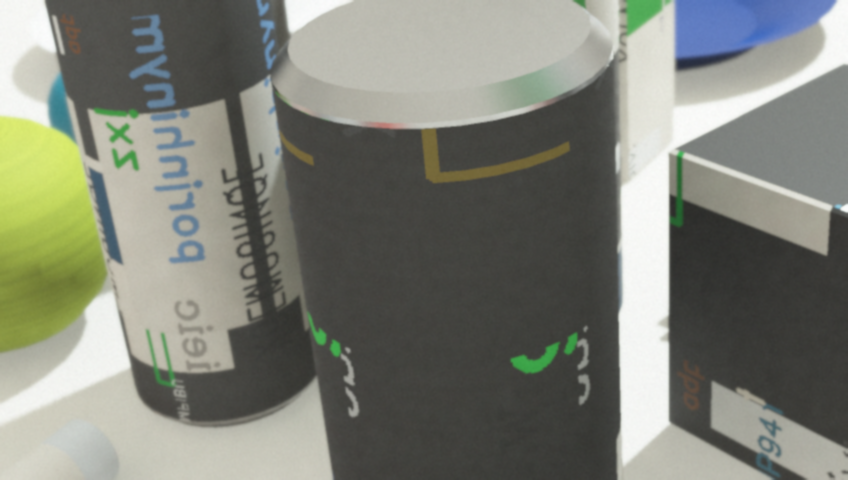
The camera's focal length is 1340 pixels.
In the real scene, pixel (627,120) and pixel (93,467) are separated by 21.4 centimeters, point to point.
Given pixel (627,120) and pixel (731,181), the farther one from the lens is pixel (627,120).
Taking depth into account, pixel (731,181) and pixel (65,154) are 19.3 centimeters apart.
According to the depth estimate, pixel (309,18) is 57.7 centimeters from the camera.
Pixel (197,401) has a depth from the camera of 34.8 centimeters.
